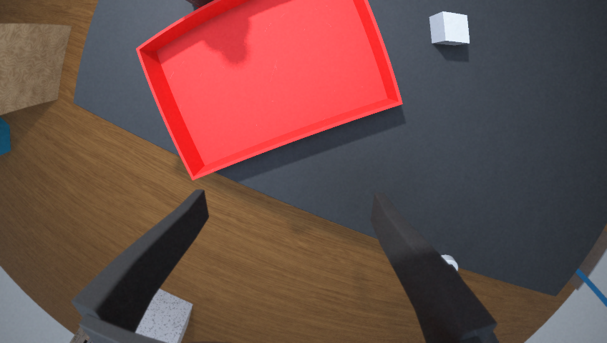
Input: I'd like the distance from the camera to the cube at (449, 28).
[A] 52 cm [B] 26 cm [C] 104 cm
Output: [B] 26 cm
Input: I'd like the distance from the camera to the tray at (265, 76).
[A] 33 cm [B] 154 cm [C] 337 cm [D] 71 cm
Output: [A] 33 cm
Input: I'd like the distance from the camera to the spot at (330, 168).
[A] 18 cm [B] 4 cm [C] 9 cm [D] 38 cm
Output: [D] 38 cm
Input: I'd like the distance from the camera to the spot at (563, 172).
[A] 26 cm [B] 12 cm [C] 37 cm [D] 18 cm
Output: [C] 37 cm
Input: I'd like the distance from the camera to the spot at (264, 173).
[A] 26 cm [B] 38 cm [C] 17 cm
Output: [B] 38 cm
